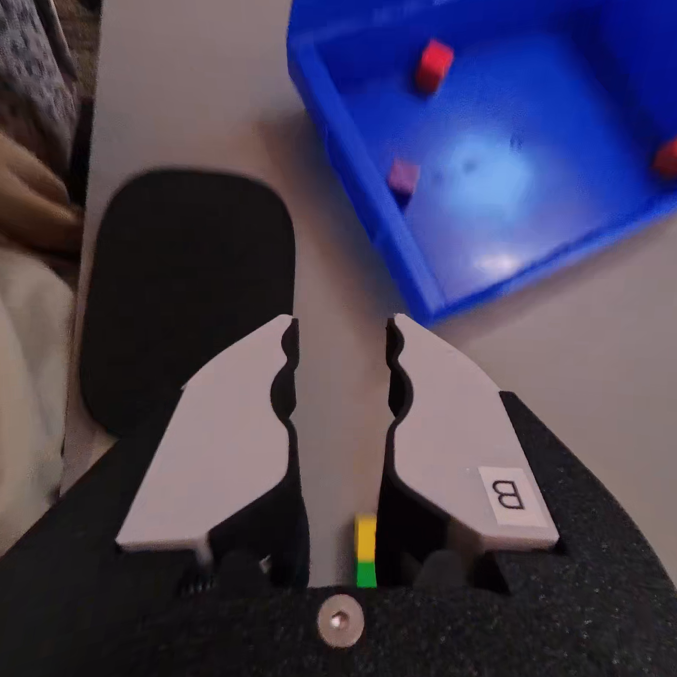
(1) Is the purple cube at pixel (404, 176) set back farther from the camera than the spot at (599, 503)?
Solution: yes
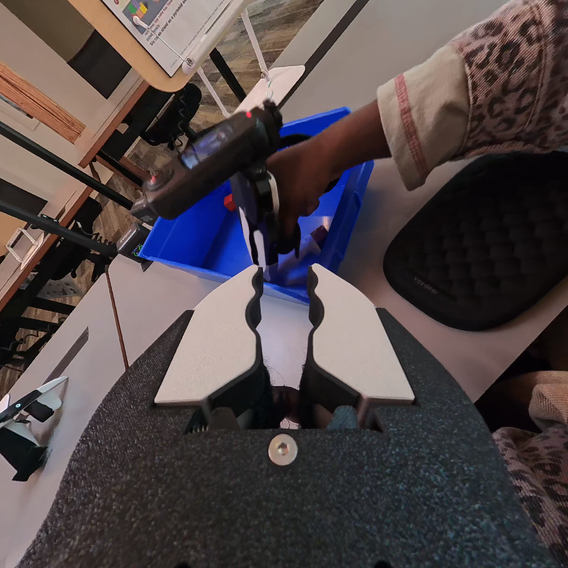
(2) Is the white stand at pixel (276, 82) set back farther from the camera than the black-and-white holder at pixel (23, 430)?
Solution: yes
